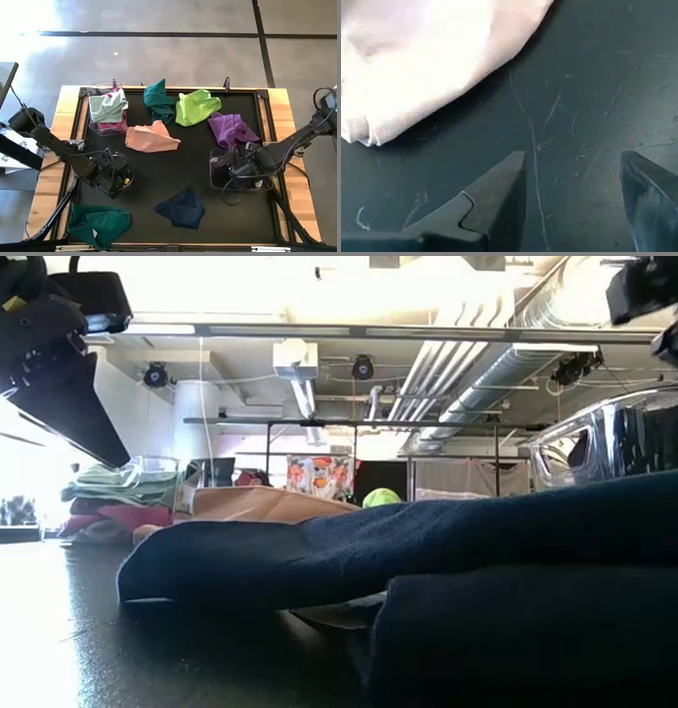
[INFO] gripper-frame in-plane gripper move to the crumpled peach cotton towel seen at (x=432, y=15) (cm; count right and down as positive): [-7.8, -4.1]
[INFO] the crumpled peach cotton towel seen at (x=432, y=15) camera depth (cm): 19.6
